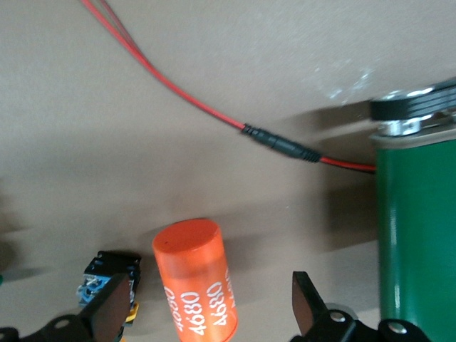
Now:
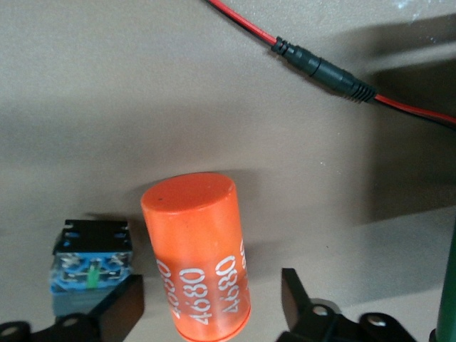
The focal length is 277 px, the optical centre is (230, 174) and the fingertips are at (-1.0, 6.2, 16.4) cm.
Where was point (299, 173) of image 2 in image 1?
[270, 215]
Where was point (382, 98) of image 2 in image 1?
[326, 159]
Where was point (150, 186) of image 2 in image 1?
[158, 231]
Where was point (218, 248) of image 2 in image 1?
[208, 276]
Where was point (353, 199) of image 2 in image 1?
[315, 232]
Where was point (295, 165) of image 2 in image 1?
[267, 210]
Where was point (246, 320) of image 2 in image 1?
[234, 331]
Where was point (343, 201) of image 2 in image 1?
[307, 235]
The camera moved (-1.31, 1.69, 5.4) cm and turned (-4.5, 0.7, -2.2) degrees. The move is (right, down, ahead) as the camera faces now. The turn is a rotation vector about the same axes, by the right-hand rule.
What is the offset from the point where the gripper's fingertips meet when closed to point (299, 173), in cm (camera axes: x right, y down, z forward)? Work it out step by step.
Same point in image 1: (270, 215)
Lens distortion: small
With the camera's turn undone = (270, 215) rotated by (4.5, -0.7, 2.2) degrees = (265, 194)
Disparity in x = 265 - 299 = -34 px
Pixels from centre = 265 - 230 = 35 px
Depth = (focal length · move right - pixels from centre · move ahead) / disparity = (277 · (-1.31) - 35 · 5.4) / (-34) = (-362.87 - 189) / (-34) = -551.87 / (-34) = 16.2 cm
Right of the camera = (x - centre x) · depth / focal length = (299 - 230) · 16.2 / 277 = 4.0 cm
Down from the camera = (y - centre y) · depth / focal length = (173 - 174) · 16.2 / 277 = -0.1 cm
Offset = (right, down, depth) - fingertips = (4.0, -0.1, 16.2) - (-1.0, 6.2, 16.4) = (5.0, -6.3, -0.2) cm
Would closing now pinch that exact spot? no
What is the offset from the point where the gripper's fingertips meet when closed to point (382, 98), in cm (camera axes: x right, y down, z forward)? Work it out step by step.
Same point in image 1: (326, 159)
Lens distortion: small
With the camera's turn undone = (326, 159) rotated by (4.5, -0.7, 2.2) degrees = (324, 141)
Disparity in x = 324 - 382 = -58 px
Pixels from centre = 324 - 230 = 94 px
Depth = (focal length · move right - pixels from centre · move ahead) / disparity = (277 · (-1.31) - 94 · 5.4) / (-58) = (-362.87 - 507.6) / (-58) = -870.47 / (-58) = 15.0 cm
Right of the camera ≈ 8.4 cm
Down from the camera ≈ -4.1 cm
Offset = (right, down, depth) - fingertips = (8.4, -4.1, 15.0) - (-1.0, 6.2, 16.4) = (9.4, -10.3, -1.4) cm
Would closing now pinch that exact spot? no
